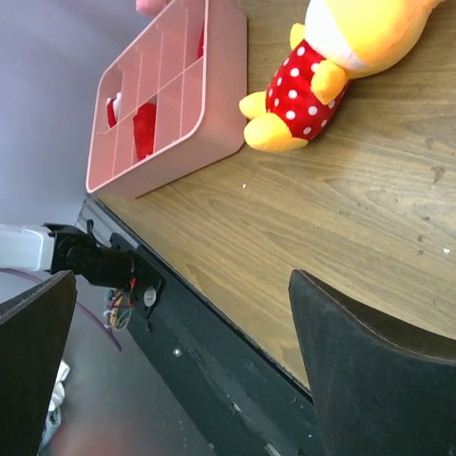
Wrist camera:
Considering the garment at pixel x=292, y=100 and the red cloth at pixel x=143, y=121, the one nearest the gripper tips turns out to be the garment.
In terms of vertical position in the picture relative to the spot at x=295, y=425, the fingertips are further up.
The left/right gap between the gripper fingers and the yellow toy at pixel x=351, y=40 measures 5.1 in to the right.
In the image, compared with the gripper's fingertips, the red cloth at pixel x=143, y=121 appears higher.
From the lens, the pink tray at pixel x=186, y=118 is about 18.8 in away.
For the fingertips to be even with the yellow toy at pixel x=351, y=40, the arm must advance 8.6 in.
